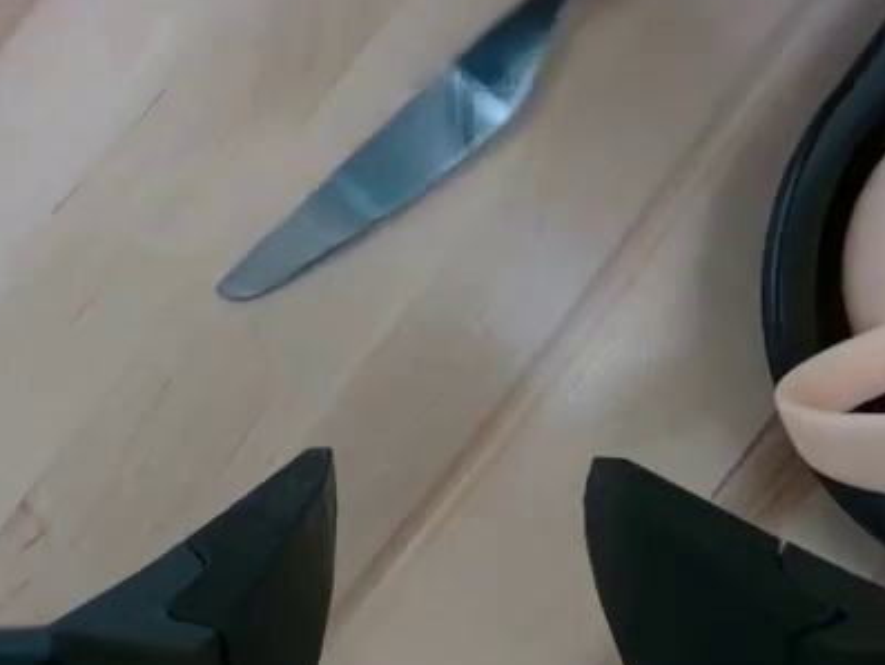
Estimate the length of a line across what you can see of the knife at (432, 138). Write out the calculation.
Actual size ≈ 1.9 cm
Opposite edges: (404, 107), (458, 166)
Apparent size = √((458 − 404)² + (166 − 107)²) = 80 px
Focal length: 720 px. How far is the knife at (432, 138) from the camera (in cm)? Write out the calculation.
Distance = focal length × actual size ÷ apparent size = 720 × 1.9 ÷ 80 = 17.1 cm
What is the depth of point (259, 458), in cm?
17.4
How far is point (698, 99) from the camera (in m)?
0.174
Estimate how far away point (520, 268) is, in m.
0.174
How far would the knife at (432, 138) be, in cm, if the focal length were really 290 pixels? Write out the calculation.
Distance = focal length × actual size ÷ apparent size = 290 × 1.9 ÷ 80 = 6.9 cm
